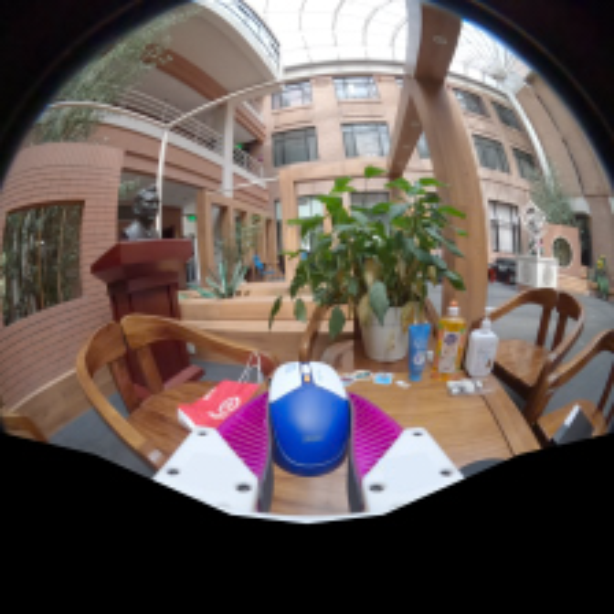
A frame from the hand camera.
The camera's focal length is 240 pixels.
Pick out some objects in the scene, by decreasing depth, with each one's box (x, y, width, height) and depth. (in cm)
- red wooden podium: [90, 238, 113, 159], 129.5 cm
- dark bust statue: [121, 184, 38, 57], 122.4 cm
- wooden chair: [299, 299, 140, 63], 102.5 cm
- red paper bag: [178, 381, 82, 49], 69.7 cm
- wooden chair: [77, 315, 203, 154], 63.1 cm
- blue tube: [408, 323, 22, 58], 57.5 cm
- yellow bottle: [433, 302, 33, 79], 54.5 cm
- white pump bottle: [466, 307, 33, 71], 51.8 cm

